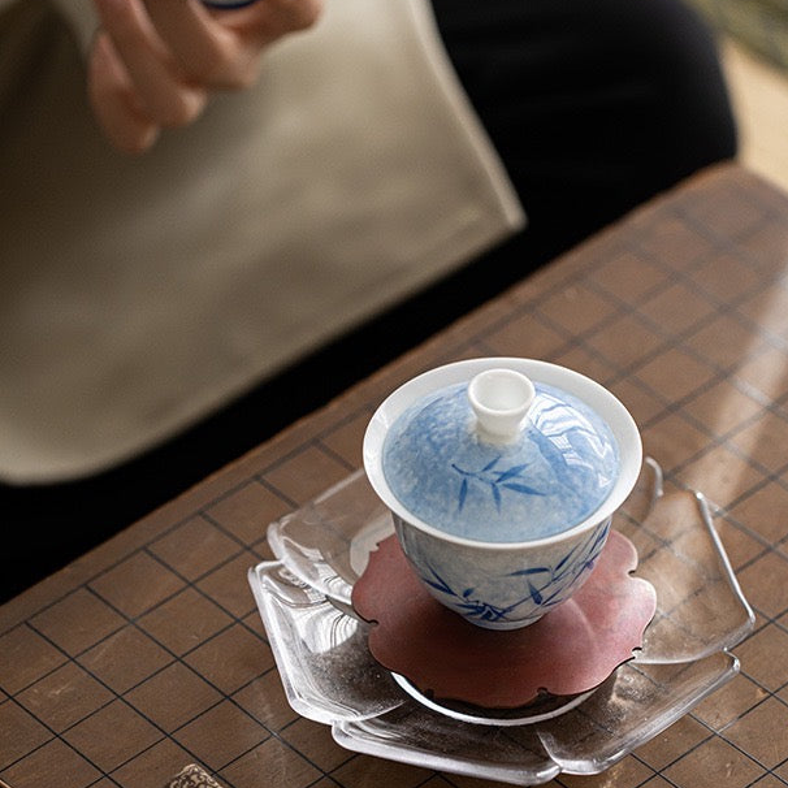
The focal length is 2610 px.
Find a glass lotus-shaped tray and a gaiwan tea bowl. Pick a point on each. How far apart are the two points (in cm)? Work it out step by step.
Glass lotus-shaped tray: pixel (501, 734), depth ≈ 86.3 cm
Gaiwan tea bowl: pixel (501, 483), depth ≈ 81.2 cm
Difference in the image plane ≈ 8.1 cm
Depth difference = 86.3 − 81.2 = 5.1 cm
Straight-line distance = √(difference in the image plane² + depth difference²) = √(8.1² + 5.1²) = 9.6 cm
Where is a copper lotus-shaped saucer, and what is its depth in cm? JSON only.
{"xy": [503, 653], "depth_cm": 86.8}
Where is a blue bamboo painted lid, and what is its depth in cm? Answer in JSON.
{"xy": [501, 459], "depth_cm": 81.2}
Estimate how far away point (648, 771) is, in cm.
86.4
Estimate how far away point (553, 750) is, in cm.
85.6
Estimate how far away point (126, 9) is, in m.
1.03
